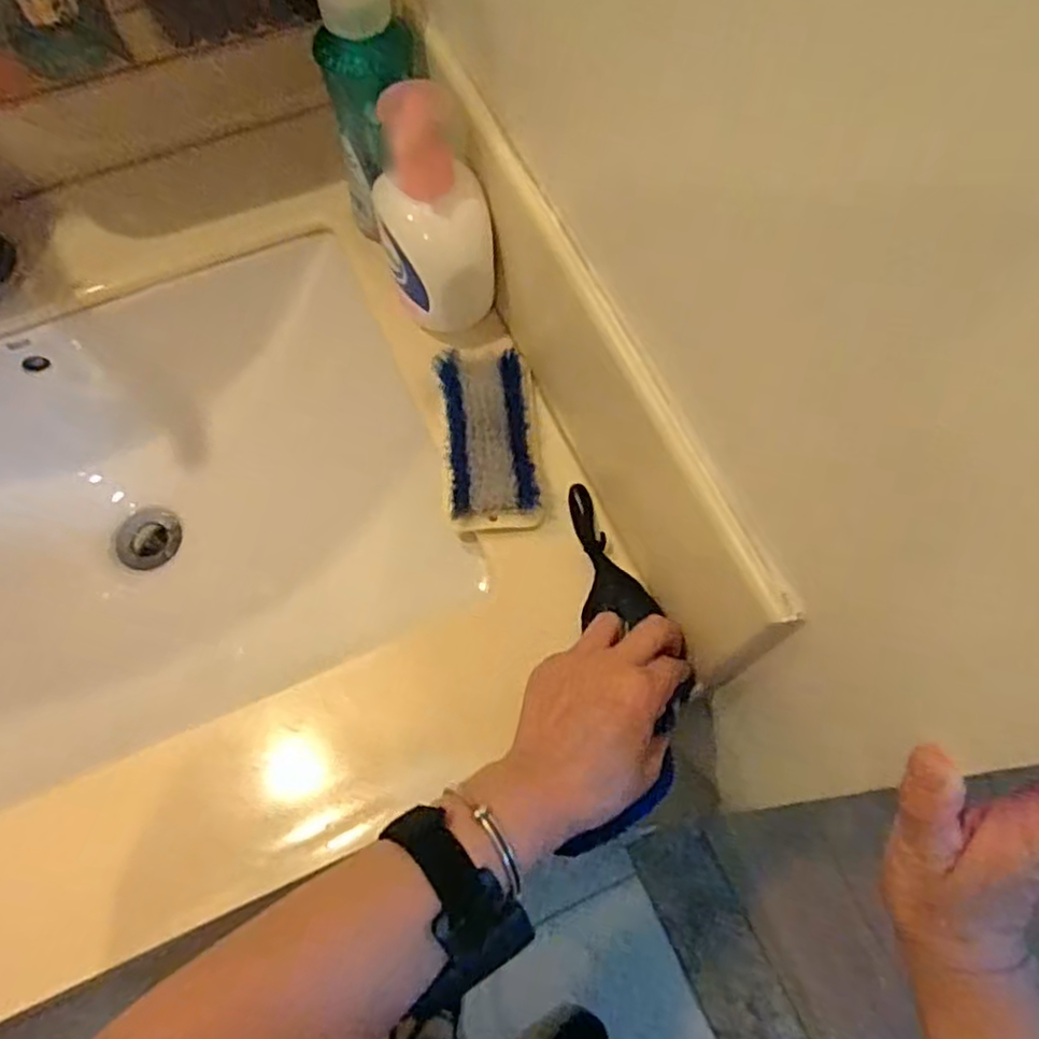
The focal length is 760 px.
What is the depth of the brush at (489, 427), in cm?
54.0
